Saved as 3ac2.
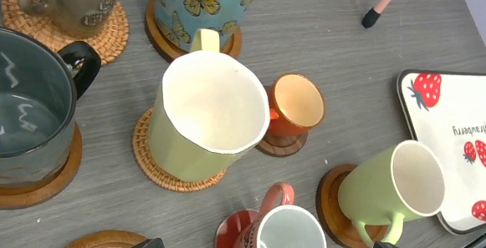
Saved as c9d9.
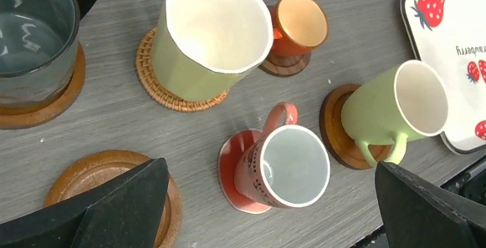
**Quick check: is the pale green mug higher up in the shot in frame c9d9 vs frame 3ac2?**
yes

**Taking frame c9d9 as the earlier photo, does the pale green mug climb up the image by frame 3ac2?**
no

